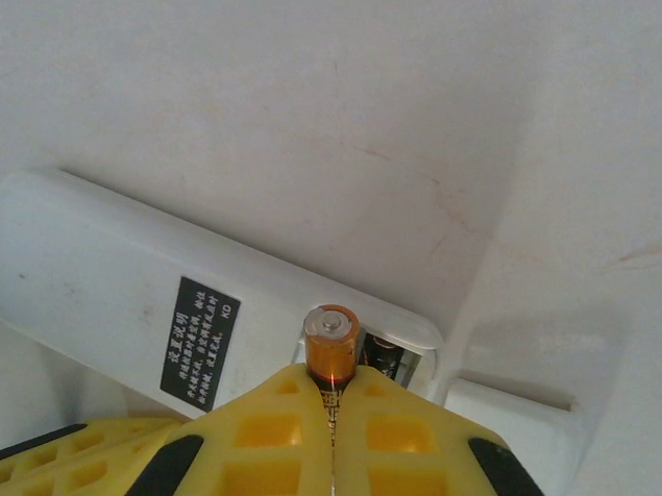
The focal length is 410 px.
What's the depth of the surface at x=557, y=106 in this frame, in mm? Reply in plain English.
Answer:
The z-distance from the camera to the surface at x=557, y=106 is 89 millimetres.
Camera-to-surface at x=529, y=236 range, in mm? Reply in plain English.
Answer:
In camera coordinates, the surface at x=529, y=236 has a depth of 97 millimetres.
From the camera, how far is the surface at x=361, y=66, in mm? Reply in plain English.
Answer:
From the look of it, the surface at x=361, y=66 is 97 millimetres from the camera.
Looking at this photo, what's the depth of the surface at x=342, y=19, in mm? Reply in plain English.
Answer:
The camera sees the surface at x=342, y=19 at a depth of 96 millimetres.
